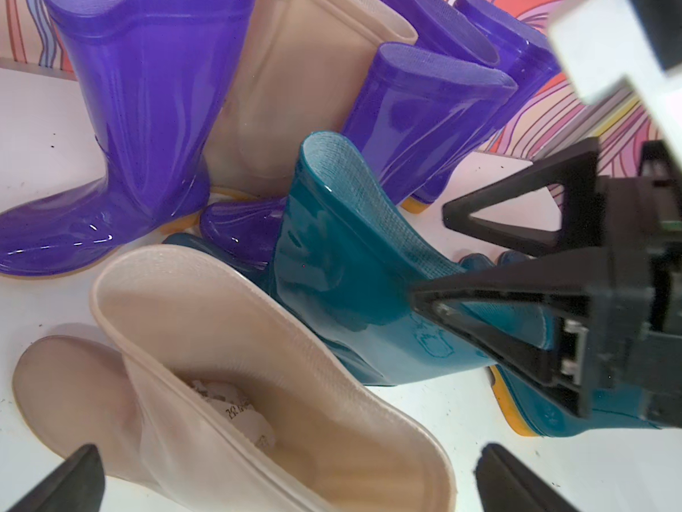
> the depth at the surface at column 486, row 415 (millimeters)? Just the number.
527
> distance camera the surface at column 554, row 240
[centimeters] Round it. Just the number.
23
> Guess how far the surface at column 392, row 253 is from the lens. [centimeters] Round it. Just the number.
21
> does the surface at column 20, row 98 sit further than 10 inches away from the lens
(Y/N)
Y
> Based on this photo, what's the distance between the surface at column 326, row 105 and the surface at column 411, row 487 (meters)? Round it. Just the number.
0.33
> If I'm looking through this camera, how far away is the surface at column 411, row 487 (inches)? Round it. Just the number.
7
